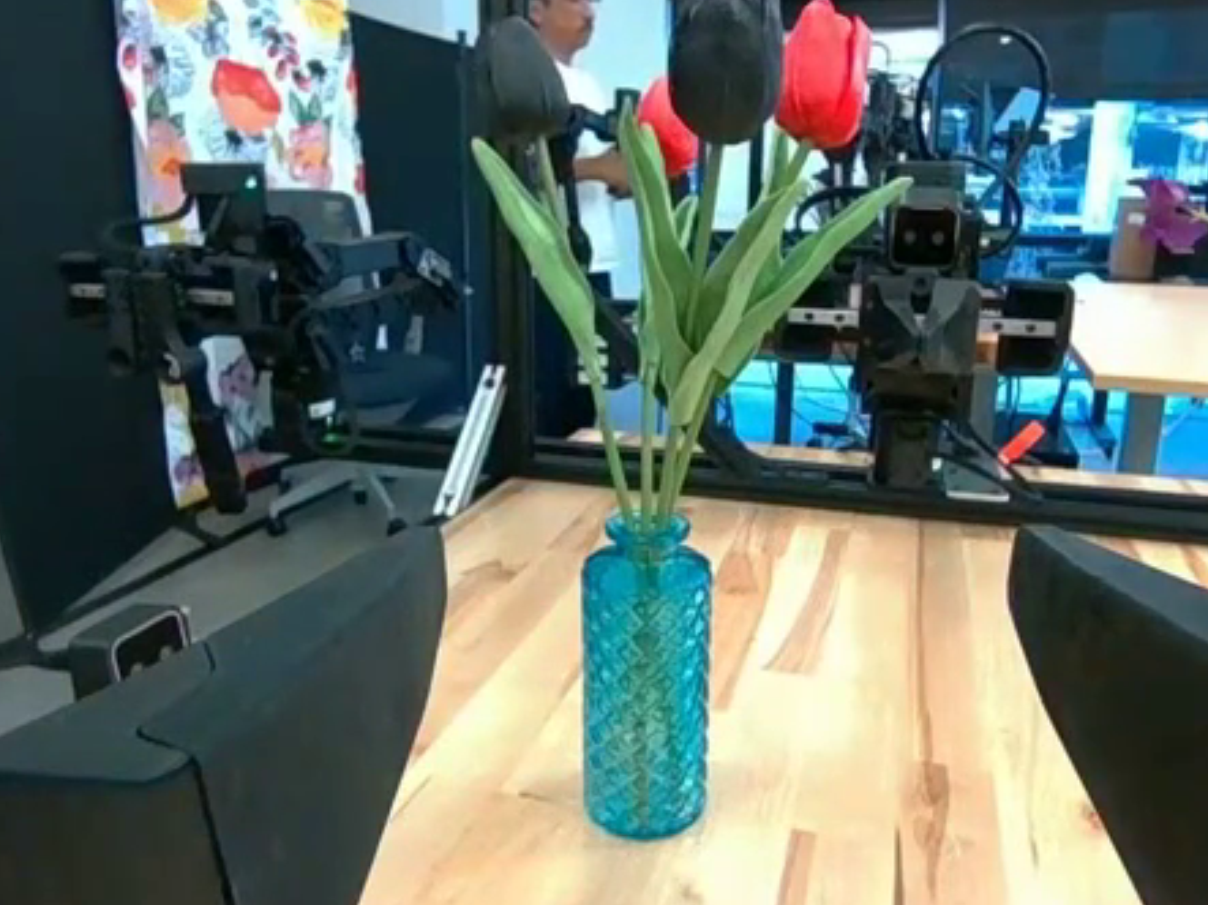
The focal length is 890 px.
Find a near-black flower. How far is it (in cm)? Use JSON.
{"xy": [522, 94], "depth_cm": 33.3}
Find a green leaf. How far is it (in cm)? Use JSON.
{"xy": [813, 254], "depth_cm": 32.5}
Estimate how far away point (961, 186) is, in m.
0.601
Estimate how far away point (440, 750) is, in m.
0.430
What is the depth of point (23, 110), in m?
2.090
